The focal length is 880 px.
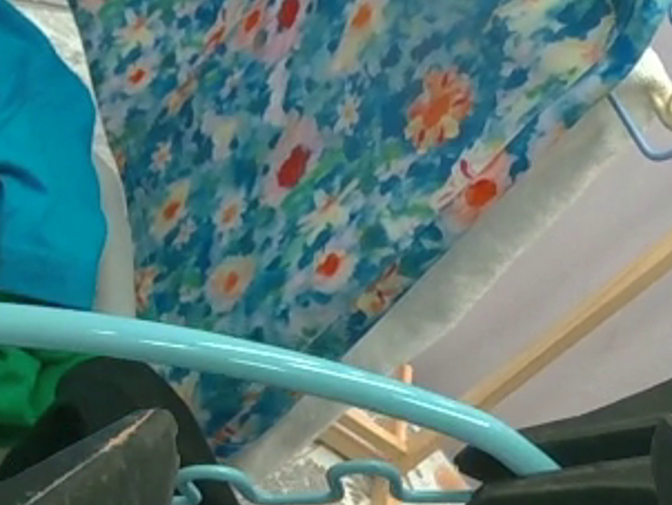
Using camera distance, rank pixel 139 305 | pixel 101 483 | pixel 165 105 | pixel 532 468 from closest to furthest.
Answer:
pixel 101 483
pixel 532 468
pixel 139 305
pixel 165 105

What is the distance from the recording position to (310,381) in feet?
0.727

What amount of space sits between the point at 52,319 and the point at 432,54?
25.6 centimetres

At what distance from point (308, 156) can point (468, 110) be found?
0.346 ft

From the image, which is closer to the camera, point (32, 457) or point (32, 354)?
point (32, 457)

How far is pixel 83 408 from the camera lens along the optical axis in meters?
0.295

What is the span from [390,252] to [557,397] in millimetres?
478

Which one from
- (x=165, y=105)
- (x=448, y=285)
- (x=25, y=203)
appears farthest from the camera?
(x=165, y=105)

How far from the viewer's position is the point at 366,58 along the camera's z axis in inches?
17.57

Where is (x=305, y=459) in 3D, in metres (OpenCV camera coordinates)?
(-0.023, 0.166, 0.692)

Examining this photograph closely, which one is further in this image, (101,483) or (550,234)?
(550,234)

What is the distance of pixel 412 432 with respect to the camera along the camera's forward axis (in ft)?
2.353

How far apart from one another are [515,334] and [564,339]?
201 millimetres

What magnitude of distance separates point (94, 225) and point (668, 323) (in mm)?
521

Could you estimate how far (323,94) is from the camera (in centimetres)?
46.5

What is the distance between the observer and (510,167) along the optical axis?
365mm

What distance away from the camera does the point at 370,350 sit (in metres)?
0.462

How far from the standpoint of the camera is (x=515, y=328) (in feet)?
2.707

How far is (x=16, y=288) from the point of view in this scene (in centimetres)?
38.7

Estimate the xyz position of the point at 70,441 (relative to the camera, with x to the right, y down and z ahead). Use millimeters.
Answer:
(-85, 61, 284)

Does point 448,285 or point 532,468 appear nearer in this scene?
point 532,468

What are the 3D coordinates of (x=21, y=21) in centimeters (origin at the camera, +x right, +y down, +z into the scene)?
(-16.4, -12.1, 48.7)

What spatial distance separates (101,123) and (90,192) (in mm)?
176
